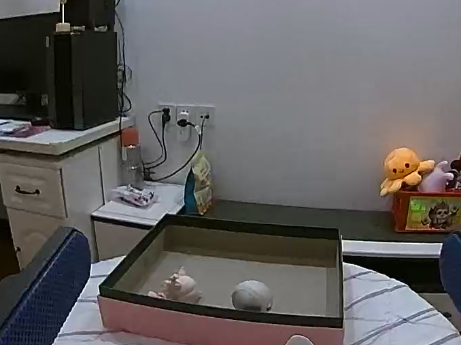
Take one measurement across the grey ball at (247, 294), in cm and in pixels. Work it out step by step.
Real size ≈ 4.5 cm
Edge pixels: (231, 293), (273, 297)
Size in pixels = √((273 - 231)² + (297 - 293)²) = 42 px
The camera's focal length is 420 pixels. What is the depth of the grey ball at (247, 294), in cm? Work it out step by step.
Depth = focal length × real size / size in pixels = 420 × 4.5 / 42 = 45.0 cm
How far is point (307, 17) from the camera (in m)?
1.547
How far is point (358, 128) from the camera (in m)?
1.570
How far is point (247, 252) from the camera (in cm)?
62.6
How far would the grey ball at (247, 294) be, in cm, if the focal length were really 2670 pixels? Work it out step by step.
Depth = focal length × real size / size in pixels = 2670 × 4.5 / 42 = 286.1 cm
